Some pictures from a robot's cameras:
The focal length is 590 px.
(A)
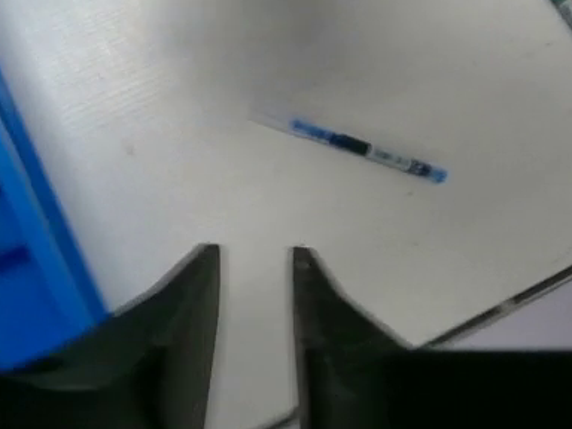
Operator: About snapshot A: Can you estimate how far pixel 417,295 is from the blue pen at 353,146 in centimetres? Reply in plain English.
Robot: Straight-line distance, the blue pen at 353,146 to pixel 417,295: 11.4cm.
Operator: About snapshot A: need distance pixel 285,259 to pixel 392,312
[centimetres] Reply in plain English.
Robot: Going straight from pixel 285,259 to pixel 392,312 covers 8.5cm.
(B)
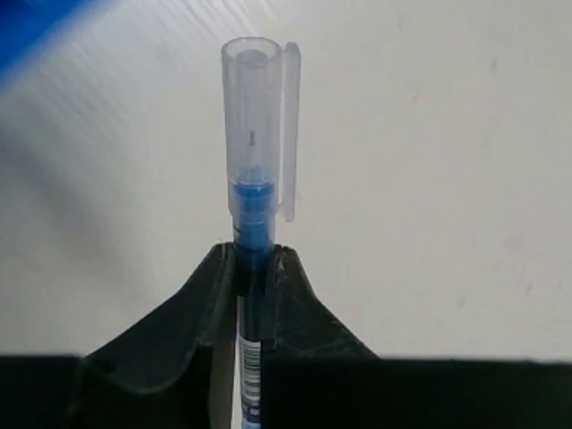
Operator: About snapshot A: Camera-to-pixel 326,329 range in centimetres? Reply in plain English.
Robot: Pixel 326,329 is at a depth of 9.1cm.
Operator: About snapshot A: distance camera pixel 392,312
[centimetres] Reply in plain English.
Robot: Pixel 392,312 has a depth from the camera of 40.6cm.
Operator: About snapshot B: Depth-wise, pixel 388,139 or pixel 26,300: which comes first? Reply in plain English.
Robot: The nearer to the camera, of pixel 388,139 and pixel 26,300, is pixel 26,300.
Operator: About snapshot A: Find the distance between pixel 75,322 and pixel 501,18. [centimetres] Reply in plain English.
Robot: A string stretched from pixel 75,322 to pixel 501,18 would measure 33.7cm.
